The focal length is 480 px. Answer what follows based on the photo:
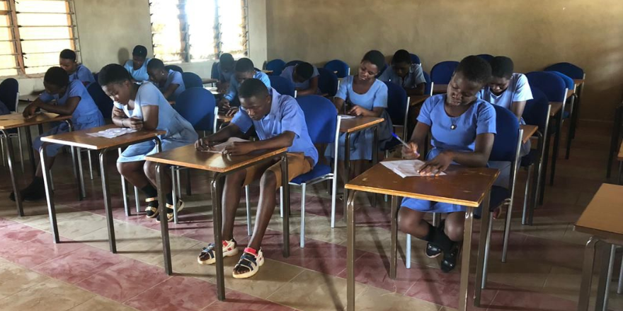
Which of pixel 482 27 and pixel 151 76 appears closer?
pixel 151 76

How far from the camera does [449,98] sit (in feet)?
7.95

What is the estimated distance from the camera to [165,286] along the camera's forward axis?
257 centimetres

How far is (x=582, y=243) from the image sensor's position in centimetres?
302

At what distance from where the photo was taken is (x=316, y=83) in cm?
552

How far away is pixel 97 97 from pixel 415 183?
3750 millimetres

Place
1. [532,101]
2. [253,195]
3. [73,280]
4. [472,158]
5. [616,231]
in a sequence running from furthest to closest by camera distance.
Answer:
1. [253,195]
2. [532,101]
3. [73,280]
4. [472,158]
5. [616,231]

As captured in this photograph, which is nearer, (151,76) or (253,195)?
(253,195)

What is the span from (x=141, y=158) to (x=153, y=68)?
2.00m

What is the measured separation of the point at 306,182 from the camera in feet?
9.62

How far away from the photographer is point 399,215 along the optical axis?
247cm

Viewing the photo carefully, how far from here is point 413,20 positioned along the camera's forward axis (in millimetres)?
7699

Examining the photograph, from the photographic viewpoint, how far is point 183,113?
386cm

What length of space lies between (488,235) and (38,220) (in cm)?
311

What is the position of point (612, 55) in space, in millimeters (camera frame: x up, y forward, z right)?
(1357, 6555, 4070)

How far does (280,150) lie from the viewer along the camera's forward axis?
8.59ft

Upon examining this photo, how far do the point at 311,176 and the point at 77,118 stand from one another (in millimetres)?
2298

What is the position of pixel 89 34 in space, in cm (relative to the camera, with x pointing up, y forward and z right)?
(147, 588, -270)

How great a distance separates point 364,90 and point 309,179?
1181mm

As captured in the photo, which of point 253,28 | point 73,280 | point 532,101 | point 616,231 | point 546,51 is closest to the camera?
point 616,231

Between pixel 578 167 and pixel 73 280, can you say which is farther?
pixel 578 167

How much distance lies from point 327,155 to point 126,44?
398 centimetres

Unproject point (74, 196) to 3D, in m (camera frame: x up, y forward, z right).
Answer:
(-0.35, 4.06, -1.99)
